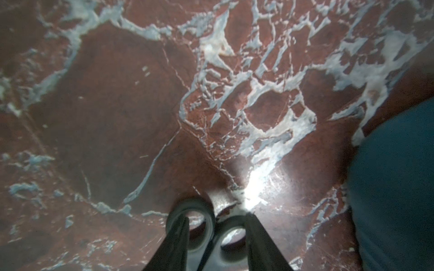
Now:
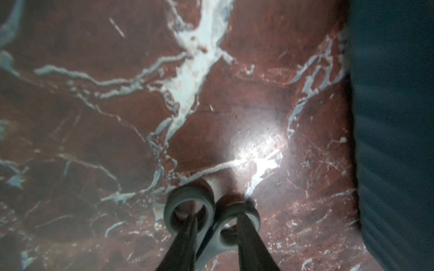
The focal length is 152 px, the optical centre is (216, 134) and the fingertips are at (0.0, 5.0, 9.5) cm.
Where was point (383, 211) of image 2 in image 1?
out of view
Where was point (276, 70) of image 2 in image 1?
[297, 207]
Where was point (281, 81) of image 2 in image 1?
[301, 214]
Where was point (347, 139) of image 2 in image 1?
[354, 249]
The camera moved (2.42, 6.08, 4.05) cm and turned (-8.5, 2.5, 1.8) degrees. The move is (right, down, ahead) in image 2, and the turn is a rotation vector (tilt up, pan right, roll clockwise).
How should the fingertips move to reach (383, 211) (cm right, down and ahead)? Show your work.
Same point in image 1: out of view, so can't triangulate
Estimated depth ≈ 8.7 cm
Right of the camera ≈ 9.6 cm
Down from the camera ≈ 4.1 cm
From the fingertips = (right, down, depth) − fingertips = (9.6, 4.1, 8.7) − (0.0, 5.0, 9.5) = (9.6, -0.9, -0.8) cm
Would closing now pinch that exact spot? no
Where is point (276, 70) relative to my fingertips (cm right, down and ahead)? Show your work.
Same point in image 1: (297, 207)
Lens distortion: small, but non-square pixels can throw off triangulation
Estimated depth ≈ 7.6 cm
Right of the camera ≈ 3.0 cm
Down from the camera ≈ -3.0 cm
From the fingertips = (right, down, depth) − fingertips = (3.0, -3.0, 7.6) − (0.0, 5.0, 9.5) = (3.0, -8.0, -1.9) cm
Would closing now pinch that exact spot? no
